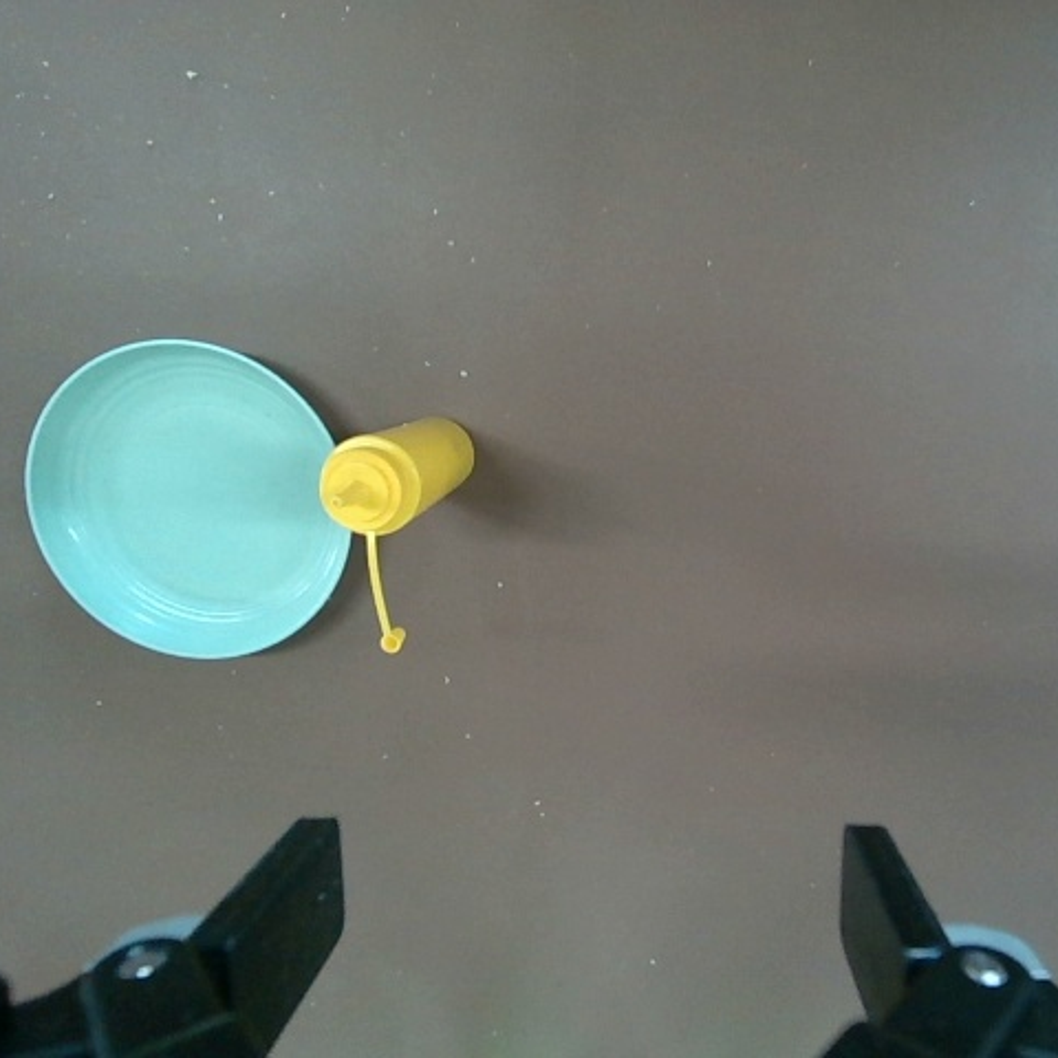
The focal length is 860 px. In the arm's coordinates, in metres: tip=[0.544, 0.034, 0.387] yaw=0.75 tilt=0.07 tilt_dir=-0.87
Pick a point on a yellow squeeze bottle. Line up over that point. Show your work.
Yellow squeeze bottle: at (382, 479)
Going straight down, the gripper lands at: (634, 512)
Error right in the image ≈ -0.113 m
Error up in the image ≈ 0.042 m
Image right, in the arm's axes = (cos(yaw), sin(yaw)) = (cos(0.75), sin(0.75)) = (0.732, 0.682)
Image up, in the arm's axes = (-sin(yaw), cos(yaw)) = (-0.682, 0.732)
Move = error right × image right + error up × image up = -0.113 × (0.732, 0.682) + 0.042 × (-0.682, 0.732) = (-0.111, -0.046) m
Goal = tip + move = (0.544, 0.034) + (-0.111, -0.046) = (0.433, -0.012) m
Distance to move = √((-0.111)² + (-0.046)²) = 0.120 m
Lined up to begin with (within 0.02 m)? 0.120 ≥ 0.02, so no
